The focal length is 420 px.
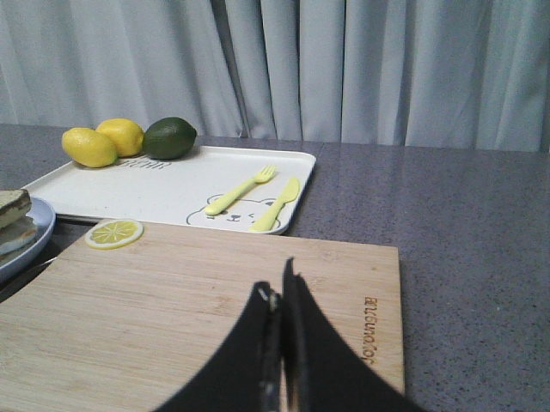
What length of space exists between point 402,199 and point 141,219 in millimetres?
332

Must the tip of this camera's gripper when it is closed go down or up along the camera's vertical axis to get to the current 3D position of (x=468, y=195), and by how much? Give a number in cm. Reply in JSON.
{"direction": "up", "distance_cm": 3.3}

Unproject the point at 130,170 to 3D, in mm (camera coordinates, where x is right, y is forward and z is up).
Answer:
(-221, 660, 40)

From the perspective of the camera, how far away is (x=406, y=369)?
304 millimetres

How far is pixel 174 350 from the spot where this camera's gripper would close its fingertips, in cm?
21.7

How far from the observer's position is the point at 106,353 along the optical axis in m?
0.305

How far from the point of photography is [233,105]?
0.776 metres

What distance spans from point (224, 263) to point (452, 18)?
51.1cm

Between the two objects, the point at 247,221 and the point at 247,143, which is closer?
the point at 247,221

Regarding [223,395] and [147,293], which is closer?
[223,395]

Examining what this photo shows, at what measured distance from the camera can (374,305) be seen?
342 mm

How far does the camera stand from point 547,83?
0.653m

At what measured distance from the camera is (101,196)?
0.576m

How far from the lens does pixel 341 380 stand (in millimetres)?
69

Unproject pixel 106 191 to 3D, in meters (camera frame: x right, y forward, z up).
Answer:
(-0.229, 0.590, 0.006)

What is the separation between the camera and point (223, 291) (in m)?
0.363

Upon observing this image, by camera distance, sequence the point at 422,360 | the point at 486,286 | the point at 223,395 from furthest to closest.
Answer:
the point at 486,286 → the point at 422,360 → the point at 223,395

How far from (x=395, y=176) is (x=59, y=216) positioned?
45.6 cm

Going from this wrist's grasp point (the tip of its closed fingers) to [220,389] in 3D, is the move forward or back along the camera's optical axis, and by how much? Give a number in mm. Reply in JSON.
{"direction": "back", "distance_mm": 49}

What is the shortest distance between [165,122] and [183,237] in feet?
0.948

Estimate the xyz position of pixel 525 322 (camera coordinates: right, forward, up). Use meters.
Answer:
(0.204, 0.345, -0.102)

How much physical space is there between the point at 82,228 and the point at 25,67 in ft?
1.745

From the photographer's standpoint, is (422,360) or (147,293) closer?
(422,360)

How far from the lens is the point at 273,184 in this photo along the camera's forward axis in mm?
596

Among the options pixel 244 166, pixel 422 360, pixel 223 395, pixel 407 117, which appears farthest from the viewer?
pixel 407 117

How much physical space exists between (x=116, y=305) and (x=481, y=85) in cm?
63.1

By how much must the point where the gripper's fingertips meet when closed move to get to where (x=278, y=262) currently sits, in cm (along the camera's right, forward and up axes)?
(0.2, 28.4, -3.1)
